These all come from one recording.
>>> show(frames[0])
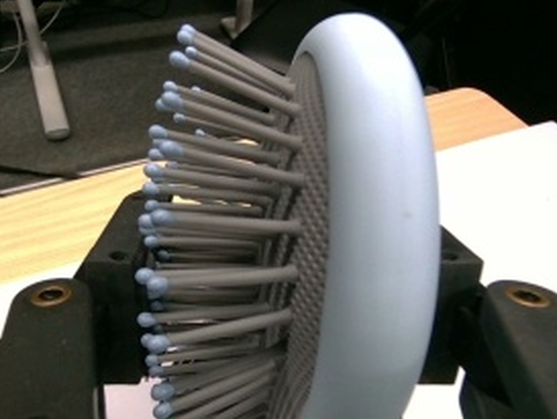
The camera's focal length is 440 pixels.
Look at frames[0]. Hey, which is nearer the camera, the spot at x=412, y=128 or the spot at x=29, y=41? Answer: The spot at x=412, y=128
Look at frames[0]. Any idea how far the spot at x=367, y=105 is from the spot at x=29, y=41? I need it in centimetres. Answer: 155 centimetres
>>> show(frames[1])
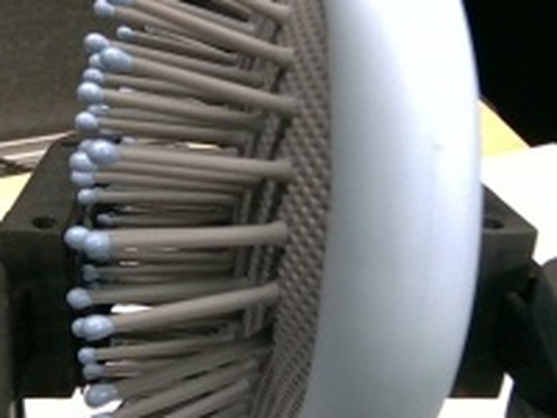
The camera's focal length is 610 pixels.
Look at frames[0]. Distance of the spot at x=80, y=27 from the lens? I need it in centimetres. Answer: 160 centimetres
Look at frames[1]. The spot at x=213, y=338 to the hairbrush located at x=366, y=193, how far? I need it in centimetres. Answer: 3 centimetres
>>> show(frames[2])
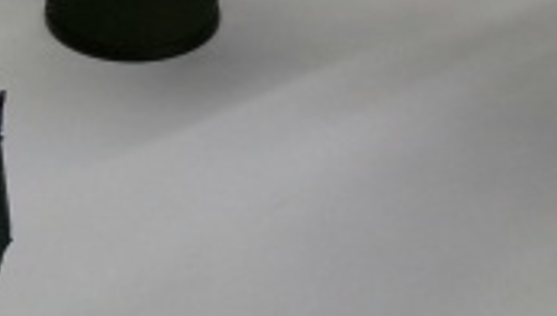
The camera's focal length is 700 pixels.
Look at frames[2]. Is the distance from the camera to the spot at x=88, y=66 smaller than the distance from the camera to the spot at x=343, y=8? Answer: Yes
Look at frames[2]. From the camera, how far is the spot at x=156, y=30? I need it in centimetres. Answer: 30 centimetres
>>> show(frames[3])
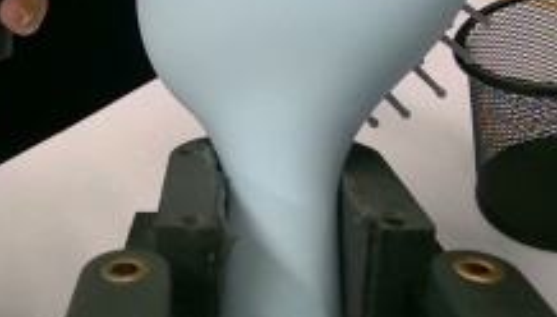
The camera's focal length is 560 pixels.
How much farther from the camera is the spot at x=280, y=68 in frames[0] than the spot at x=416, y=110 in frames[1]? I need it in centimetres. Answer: 81 centimetres
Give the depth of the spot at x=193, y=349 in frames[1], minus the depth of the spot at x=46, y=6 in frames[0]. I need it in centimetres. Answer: -148 centimetres
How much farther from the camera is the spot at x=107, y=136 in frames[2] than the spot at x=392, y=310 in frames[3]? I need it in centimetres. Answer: 19 centimetres
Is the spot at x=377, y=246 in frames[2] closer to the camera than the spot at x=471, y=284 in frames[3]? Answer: No
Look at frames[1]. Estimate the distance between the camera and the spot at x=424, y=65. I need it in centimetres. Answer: 6 centimetres
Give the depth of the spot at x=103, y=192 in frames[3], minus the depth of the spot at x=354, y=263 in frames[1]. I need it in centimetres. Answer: 36 centimetres
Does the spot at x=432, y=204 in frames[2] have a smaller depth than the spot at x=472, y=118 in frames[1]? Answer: No
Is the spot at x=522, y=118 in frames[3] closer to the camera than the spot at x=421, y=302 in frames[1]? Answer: No
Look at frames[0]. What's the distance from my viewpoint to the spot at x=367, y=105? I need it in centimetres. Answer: 7 centimetres
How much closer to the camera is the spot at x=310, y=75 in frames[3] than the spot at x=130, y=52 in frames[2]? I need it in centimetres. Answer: 21 centimetres
